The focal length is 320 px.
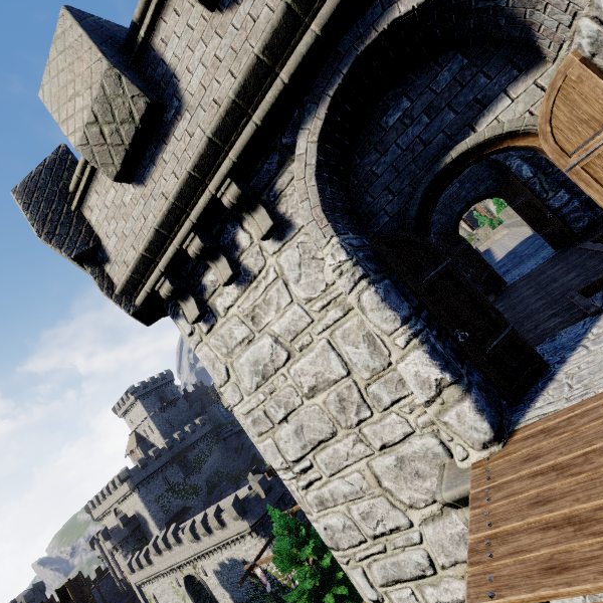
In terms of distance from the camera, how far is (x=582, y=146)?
11.1 ft

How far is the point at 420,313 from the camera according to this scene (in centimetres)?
415

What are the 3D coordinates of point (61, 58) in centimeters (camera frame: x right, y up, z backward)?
(-328, 332, -434)

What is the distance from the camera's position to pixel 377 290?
374 centimetres

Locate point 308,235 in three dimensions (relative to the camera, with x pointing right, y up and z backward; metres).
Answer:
(0.09, 0.86, -4.19)

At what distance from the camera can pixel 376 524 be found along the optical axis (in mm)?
4537

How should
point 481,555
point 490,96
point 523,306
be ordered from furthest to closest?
point 523,306 > point 490,96 > point 481,555

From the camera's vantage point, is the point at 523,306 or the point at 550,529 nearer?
the point at 550,529

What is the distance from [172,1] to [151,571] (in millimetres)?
63957

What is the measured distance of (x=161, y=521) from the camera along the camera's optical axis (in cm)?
5777

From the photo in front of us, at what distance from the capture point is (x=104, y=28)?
4.49 metres

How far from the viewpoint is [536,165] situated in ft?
30.0

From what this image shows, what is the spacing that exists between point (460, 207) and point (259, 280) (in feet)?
28.4

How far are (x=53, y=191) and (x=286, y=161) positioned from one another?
455 centimetres

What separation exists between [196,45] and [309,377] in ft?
14.7

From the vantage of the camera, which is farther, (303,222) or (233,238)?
(233,238)

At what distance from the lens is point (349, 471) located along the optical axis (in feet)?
15.1

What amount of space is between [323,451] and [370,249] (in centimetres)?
300

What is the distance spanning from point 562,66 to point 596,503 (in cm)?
379

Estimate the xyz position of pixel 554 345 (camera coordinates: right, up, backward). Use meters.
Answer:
(3.57, -0.62, -4.56)

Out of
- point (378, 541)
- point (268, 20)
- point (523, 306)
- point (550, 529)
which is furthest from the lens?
point (523, 306)

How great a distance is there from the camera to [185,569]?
4337 cm

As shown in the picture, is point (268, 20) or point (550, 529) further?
point (268, 20)
